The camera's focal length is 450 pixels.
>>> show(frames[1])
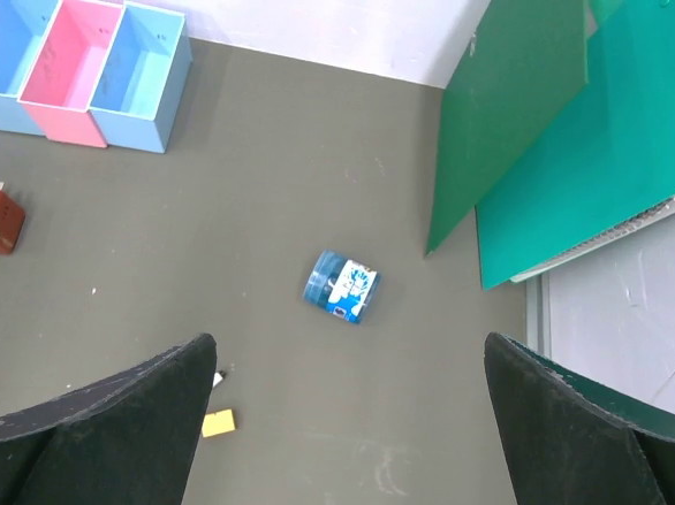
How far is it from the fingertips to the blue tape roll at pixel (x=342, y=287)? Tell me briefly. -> 34.1 centimetres, roughly.
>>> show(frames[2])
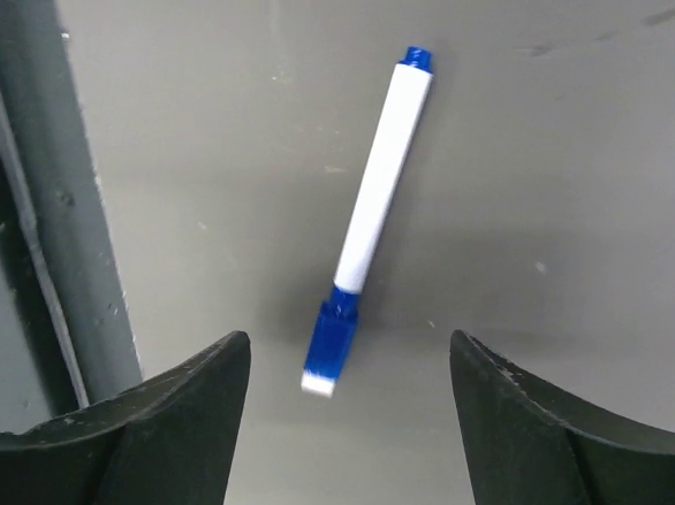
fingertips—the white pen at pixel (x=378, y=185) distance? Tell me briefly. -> Around 5.1 centimetres to the white pen at pixel (x=378, y=185).
